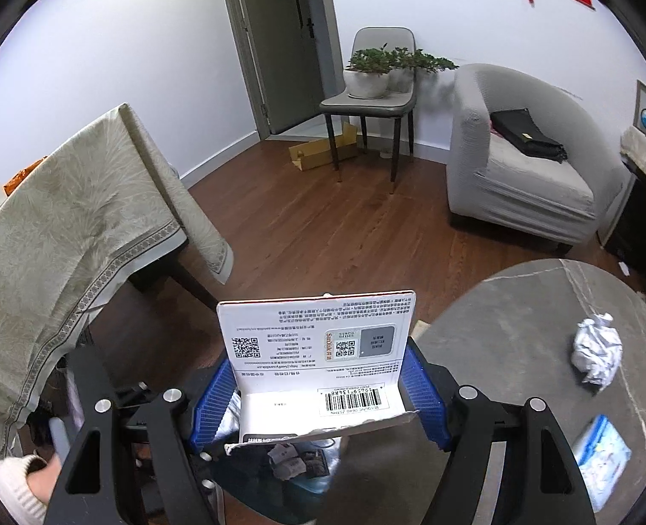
Input: Farther one, the surface at (146, 301) or the surface at (508, 173)?
Output: the surface at (146, 301)
Input: Farther one, the surface at (311, 90) or the surface at (165, 277)?
Output: the surface at (311, 90)
Input: Farther one, the surface at (499, 227) or the surface at (175, 398)?
Output: the surface at (499, 227)
Input: Estimate how far from the lens the surface at (264, 252) is. (Unit: centimetres)
Output: 104.5 centimeters
Input: What is the distance between the surface at (146, 301) and the surface at (165, 277), measured point to point, in centimetres?
Output: 14.8 centimeters
Input: What's the as-the-crow-flies distance from the surface at (508, 173) to the surface at (311, 90), in centimetres?
Output: 222.2 centimeters
Input: In three-dimensional space, how far apart are the surface at (264, 252) and the surface at (499, 227), in centimetres?
Output: 103.4 centimeters
